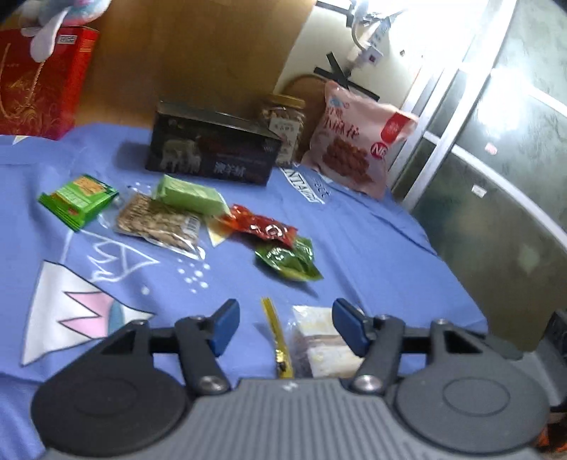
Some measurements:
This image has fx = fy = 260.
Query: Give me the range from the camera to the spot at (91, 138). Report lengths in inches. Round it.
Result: 13 in.
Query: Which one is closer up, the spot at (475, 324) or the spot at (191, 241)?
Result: The spot at (191, 241).
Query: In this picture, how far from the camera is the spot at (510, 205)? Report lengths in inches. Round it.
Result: 18 in.
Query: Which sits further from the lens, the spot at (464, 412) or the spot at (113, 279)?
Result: The spot at (113, 279).
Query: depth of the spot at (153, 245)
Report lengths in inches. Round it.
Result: 9 in.
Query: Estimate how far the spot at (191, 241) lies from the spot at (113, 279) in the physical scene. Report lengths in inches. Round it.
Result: 3 in.
